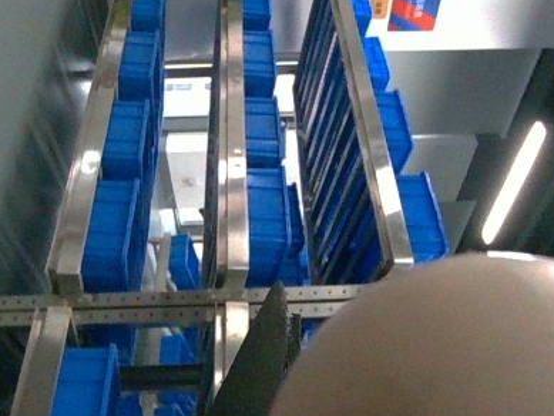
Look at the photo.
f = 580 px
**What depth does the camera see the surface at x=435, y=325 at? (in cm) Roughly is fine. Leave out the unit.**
8

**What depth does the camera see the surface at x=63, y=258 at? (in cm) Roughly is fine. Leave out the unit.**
183

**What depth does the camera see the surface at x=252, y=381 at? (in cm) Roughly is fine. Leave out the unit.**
9

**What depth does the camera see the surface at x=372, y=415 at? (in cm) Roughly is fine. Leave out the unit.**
7

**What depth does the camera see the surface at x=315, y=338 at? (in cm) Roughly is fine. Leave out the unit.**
9

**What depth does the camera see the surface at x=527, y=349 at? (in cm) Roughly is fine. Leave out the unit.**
7

